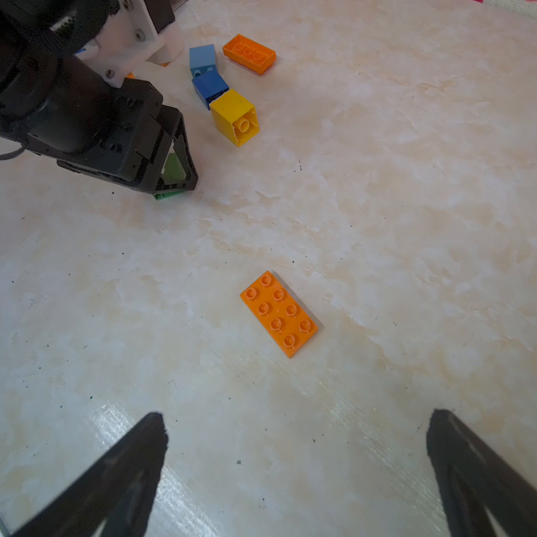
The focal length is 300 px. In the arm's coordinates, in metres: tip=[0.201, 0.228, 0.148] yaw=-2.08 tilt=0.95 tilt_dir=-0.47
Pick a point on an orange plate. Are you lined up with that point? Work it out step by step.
Orange plate: pixel (279, 312)
Where the gripper would land, going straight down: (306, 429)
Error right in the image ≈ -0.022 m
Error up in the image ≈ 0.080 m
Image right, in the arm's axes = (cos(yaw), sin(yaw)) = (cos(-2.08), sin(-2.08)) = (-0.487, -0.873)
Image up, in the arm's axes = (-sin(yaw), cos(yaw)) = (0.873, -0.487)
Move = error right × image right + error up × image up = -0.022 × (-0.487, -0.873) + 0.080 × (0.873, -0.487) = (0.081, -0.020) m
Target = tip + move = (0.201, 0.228) + (0.081, -0.020) = (0.282, 0.208) m
Distance to move = √(0.081² + (-0.020)²) = 0.083 m
Lined up (within 0.02 m)? 0.083 ≥ 0.02, so no
